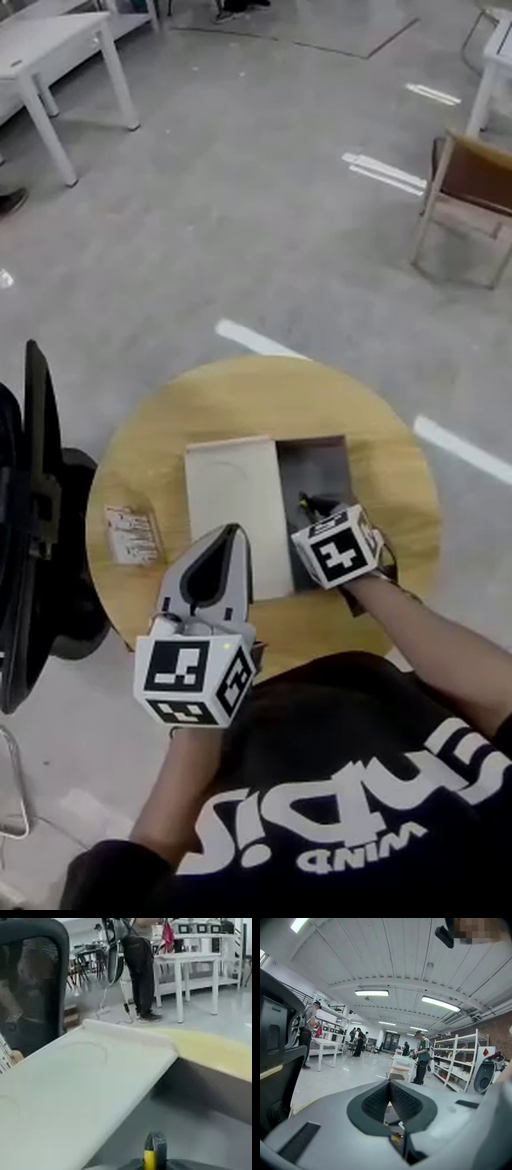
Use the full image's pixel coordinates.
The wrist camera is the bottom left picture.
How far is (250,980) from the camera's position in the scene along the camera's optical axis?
142.36 inches

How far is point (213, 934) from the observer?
2758 mm

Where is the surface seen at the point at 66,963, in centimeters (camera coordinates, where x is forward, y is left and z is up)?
(40.2, 13.7, 18.2)

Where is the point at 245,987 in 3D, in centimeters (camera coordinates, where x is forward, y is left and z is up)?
(314.6, -231.8, 119.6)

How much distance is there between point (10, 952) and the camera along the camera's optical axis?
11.24 inches

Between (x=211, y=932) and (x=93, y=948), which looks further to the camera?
(x=93, y=948)

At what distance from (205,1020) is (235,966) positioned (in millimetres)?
2236

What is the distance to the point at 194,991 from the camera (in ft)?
10.789

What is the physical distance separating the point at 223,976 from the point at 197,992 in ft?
2.961

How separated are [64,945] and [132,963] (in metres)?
1.756

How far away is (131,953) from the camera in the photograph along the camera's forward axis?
1.909 meters

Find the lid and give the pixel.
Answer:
(46,1096)

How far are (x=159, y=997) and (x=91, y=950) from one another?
2328 mm

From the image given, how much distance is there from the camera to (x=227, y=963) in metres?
3.392

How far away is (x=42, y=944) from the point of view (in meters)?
0.331

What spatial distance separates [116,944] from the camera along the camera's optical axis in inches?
71.39

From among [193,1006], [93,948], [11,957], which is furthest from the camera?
[93,948]

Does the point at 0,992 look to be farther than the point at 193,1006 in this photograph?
No
